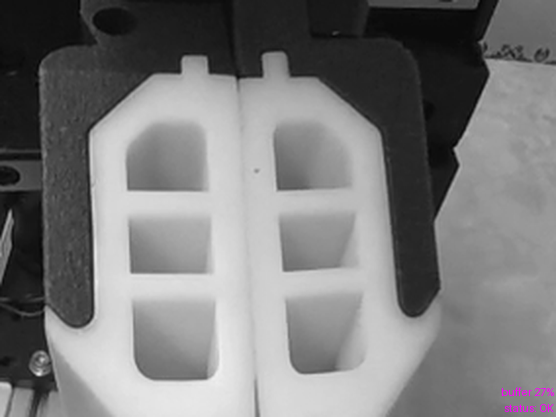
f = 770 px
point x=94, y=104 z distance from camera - 10.1cm
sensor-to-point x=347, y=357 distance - 10.2cm
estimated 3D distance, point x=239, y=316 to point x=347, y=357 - 1.7cm
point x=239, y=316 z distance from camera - 9.4cm
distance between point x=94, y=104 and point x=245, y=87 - 2.0cm
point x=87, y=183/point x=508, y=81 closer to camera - point x=87, y=183
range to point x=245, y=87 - 10.6cm
